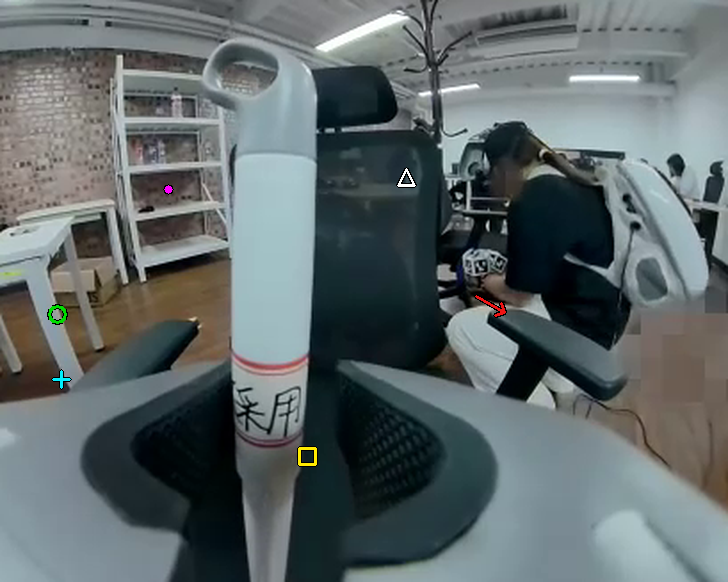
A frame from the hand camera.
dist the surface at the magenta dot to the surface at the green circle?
240.6 centimetres
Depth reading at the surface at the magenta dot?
216.2 centimetres
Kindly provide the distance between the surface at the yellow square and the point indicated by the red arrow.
40.5 centimetres
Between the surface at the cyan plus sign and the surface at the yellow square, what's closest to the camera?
the surface at the yellow square
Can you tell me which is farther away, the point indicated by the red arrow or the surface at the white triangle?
the surface at the white triangle
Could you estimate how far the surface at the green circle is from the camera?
43.3 centimetres
